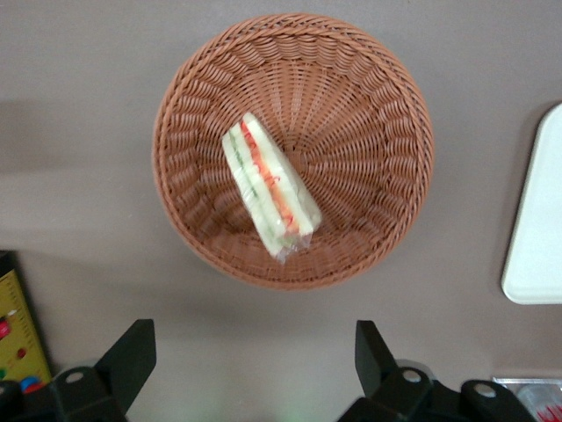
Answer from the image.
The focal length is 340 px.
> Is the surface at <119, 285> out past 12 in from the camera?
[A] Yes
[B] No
[A] Yes
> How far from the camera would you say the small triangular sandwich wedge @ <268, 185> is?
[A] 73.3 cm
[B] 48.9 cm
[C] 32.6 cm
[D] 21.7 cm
[C] 32.6 cm
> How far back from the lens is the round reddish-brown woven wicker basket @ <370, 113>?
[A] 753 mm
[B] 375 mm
[B] 375 mm
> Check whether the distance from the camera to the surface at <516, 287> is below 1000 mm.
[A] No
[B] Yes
[B] Yes
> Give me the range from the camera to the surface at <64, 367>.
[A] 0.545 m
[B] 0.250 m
[A] 0.545 m
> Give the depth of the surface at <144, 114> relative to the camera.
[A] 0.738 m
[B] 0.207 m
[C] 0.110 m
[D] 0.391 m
[D] 0.391 m
